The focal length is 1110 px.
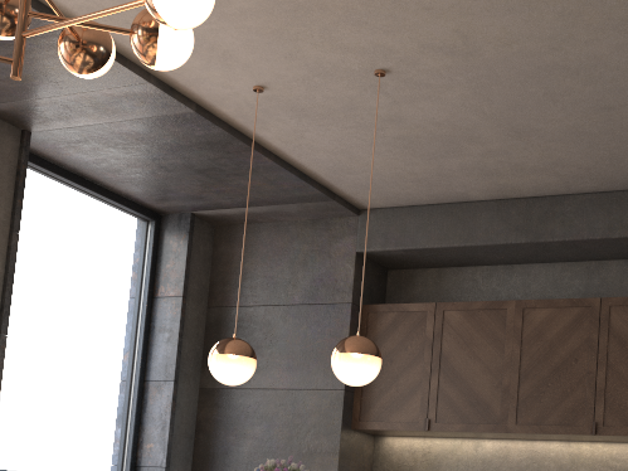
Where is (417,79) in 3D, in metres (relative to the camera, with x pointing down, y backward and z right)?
(-0.75, -5.63, 0.51)

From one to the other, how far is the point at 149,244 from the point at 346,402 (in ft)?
6.05

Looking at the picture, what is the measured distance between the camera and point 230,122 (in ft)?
21.2

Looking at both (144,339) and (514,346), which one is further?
(144,339)

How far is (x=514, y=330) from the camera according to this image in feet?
23.2

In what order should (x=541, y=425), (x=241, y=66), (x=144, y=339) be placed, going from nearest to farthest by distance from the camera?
(x=241, y=66), (x=541, y=425), (x=144, y=339)

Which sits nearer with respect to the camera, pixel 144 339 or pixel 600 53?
pixel 600 53

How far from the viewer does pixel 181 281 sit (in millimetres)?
7936

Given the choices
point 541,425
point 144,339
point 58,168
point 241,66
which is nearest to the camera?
point 241,66

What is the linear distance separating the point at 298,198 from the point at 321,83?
70.0 inches

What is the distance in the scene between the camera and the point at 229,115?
6.35m

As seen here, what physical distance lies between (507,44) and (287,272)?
3.16 metres

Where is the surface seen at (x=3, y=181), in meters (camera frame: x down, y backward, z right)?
(-0.28, -6.62, -1.75)

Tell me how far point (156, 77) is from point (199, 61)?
1.15ft

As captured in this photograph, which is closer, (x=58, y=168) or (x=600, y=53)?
(x=600, y=53)

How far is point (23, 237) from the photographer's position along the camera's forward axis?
279 inches

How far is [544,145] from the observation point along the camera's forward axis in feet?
20.6

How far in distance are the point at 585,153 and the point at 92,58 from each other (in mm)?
3269

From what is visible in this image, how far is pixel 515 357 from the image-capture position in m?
7.01

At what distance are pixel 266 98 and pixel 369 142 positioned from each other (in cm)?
75

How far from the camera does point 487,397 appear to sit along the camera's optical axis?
7034mm

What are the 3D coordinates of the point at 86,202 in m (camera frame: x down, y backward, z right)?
(-0.20, -7.59, -1.49)

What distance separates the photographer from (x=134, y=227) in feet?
26.2
